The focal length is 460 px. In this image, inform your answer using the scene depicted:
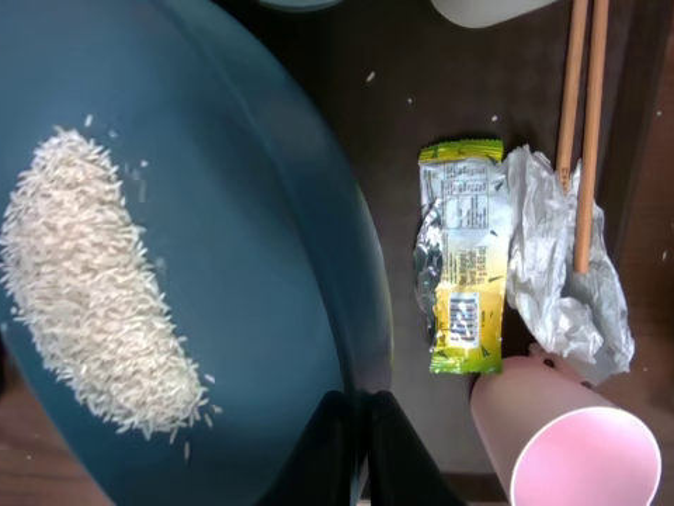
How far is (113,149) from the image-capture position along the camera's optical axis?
0.14 meters

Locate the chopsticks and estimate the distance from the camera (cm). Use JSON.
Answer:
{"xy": [591, 130], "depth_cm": 25.5}

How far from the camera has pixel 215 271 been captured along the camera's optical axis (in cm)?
14.2

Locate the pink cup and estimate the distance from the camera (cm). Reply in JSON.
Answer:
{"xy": [576, 443], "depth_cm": 23.3}

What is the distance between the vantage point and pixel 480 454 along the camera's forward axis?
0.30m

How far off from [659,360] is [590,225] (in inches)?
4.60

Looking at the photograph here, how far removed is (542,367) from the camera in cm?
26.2

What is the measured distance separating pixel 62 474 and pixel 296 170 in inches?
11.87

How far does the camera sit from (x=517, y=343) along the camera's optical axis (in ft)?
0.93

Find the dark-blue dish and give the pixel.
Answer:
(252, 212)

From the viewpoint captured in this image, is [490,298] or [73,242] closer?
[73,242]

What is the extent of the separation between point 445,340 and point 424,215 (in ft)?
0.24

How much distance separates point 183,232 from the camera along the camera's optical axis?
5.67 inches

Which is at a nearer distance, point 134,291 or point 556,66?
point 134,291

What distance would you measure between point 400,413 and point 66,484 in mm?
298

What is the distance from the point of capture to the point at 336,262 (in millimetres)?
84

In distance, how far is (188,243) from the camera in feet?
0.47

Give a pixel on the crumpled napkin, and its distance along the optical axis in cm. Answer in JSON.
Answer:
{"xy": [553, 267], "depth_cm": 23.2}

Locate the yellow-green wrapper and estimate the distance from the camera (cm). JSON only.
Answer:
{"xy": [462, 262], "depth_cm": 25.4}

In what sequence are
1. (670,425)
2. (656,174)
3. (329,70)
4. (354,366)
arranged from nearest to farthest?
1. (354,366)
2. (329,70)
3. (656,174)
4. (670,425)

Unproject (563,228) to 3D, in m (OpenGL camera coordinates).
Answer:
(0.115, 0.013, -0.227)

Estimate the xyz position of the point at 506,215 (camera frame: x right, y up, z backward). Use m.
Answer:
(0.093, 0.020, -0.246)
